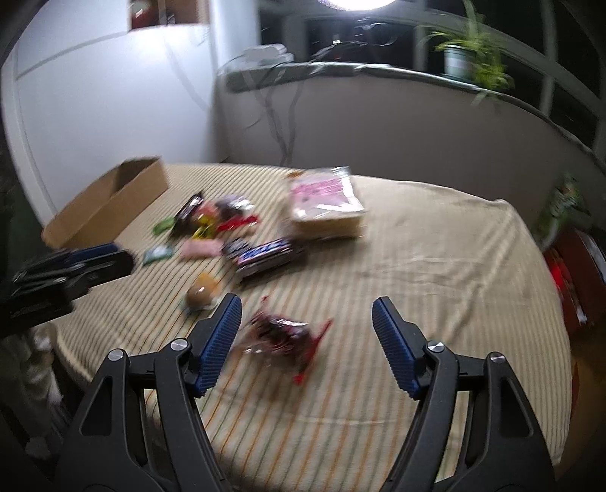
Comparing the surface at (331, 322) with the surface at (147, 113), the nearer to the camera is the surface at (331, 322).
The camera's distance to the surface at (366, 136) is greater than its distance to the surface at (124, 296) by 0.377 m.
The z-distance from the camera to the surface at (231, 143) is 0.758 m.
Looking through the camera, the surface at (211, 426) is about 0.127 m away.
The Euclidean distance from the surface at (483, 329) to the surface at (147, 113) measures 0.757 m.
In this image, the depth of the surface at (483, 329) is roughly 0.165 m.
